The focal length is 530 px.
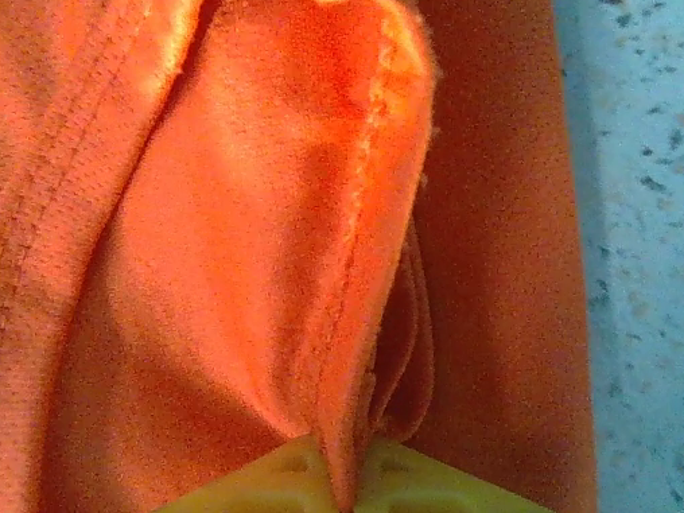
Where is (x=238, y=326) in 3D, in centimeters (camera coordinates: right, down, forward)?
(-1.9, 1.3, 9.6)

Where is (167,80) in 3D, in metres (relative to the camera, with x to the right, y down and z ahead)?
(-0.031, -0.032, 0.095)

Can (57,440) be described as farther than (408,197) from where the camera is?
Yes

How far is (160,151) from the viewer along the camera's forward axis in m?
0.098

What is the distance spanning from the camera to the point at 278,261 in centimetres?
9.3

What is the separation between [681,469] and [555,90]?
76 mm

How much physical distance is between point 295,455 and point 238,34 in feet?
0.236

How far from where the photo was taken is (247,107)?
0.093 meters

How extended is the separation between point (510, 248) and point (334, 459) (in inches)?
1.85

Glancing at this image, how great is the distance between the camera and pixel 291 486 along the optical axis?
0.235 feet

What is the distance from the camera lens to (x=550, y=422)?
93mm

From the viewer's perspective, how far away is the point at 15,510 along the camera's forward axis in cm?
9.9

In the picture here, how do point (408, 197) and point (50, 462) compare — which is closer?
point (408, 197)

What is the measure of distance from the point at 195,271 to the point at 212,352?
0.61 inches

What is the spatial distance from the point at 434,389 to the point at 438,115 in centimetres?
4.9

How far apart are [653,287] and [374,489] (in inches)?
2.48

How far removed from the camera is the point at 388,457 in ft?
0.265

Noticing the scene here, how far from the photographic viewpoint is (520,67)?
9.0 cm

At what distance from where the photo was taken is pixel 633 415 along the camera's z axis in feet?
0.326

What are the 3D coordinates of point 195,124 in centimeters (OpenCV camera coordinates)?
(-2.7, -2.4, 9.6)
